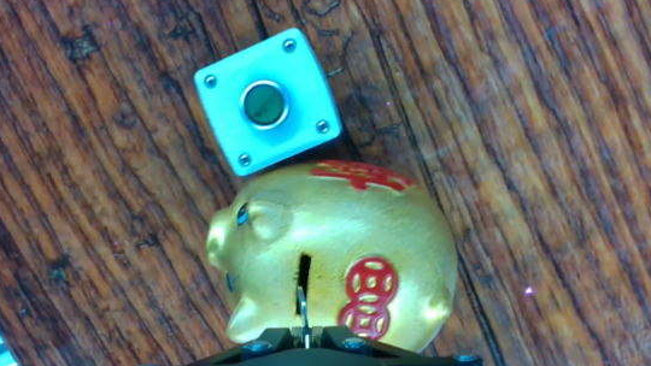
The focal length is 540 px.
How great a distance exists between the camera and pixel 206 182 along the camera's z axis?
418 mm

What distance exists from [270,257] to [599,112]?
260mm

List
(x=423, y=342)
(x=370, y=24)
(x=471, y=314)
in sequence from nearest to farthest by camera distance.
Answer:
(x=423, y=342) < (x=370, y=24) < (x=471, y=314)

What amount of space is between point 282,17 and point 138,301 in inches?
9.85

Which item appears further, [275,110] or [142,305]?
[142,305]

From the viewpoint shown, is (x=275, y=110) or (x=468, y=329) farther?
(x=468, y=329)

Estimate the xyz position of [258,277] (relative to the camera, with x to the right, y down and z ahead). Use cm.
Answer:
(-3.8, 5.4, 31.0)

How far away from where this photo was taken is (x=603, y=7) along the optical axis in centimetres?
38.6

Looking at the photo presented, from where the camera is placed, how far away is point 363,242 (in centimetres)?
29.7

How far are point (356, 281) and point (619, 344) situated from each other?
251 millimetres

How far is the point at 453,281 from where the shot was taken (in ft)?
1.075

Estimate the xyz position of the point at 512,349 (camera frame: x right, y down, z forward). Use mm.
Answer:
(145, 129, 423)

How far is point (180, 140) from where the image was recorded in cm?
41.5

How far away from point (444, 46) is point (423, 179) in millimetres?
97

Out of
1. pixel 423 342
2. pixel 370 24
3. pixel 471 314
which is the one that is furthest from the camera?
pixel 471 314

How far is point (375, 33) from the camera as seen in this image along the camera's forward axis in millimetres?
396

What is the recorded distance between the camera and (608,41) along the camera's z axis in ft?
1.275

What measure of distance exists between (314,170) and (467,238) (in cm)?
14.9

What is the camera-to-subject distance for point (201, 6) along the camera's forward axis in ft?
1.313

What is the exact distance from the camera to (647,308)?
1.355ft

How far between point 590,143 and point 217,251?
0.898 ft

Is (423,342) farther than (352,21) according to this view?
No

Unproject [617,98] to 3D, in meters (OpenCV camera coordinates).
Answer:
(0.206, -0.060, 0.394)
